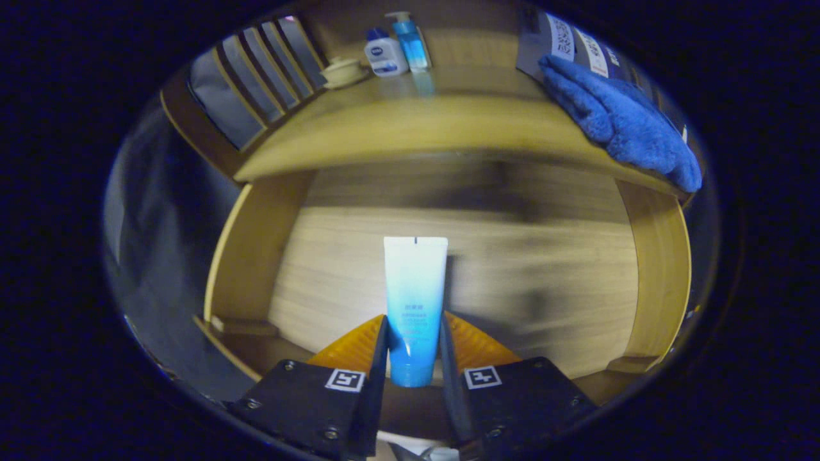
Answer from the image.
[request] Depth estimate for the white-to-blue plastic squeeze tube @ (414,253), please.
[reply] 12.6 centimeters.
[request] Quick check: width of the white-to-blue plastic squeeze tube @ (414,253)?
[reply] 3.5 centimeters.
